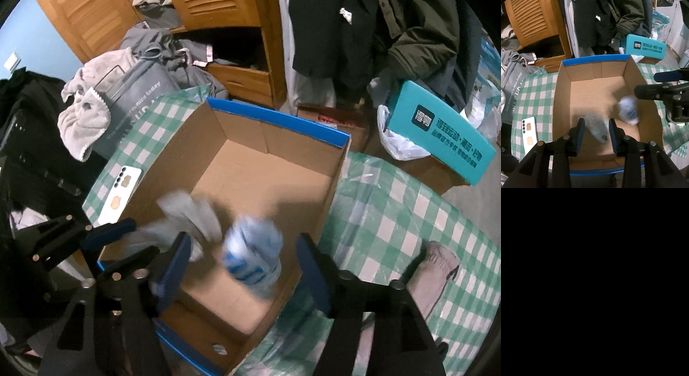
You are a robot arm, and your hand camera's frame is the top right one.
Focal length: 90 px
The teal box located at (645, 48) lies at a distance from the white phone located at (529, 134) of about 759 mm.
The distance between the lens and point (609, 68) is 302 mm.
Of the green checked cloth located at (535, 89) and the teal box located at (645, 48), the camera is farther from the teal box.
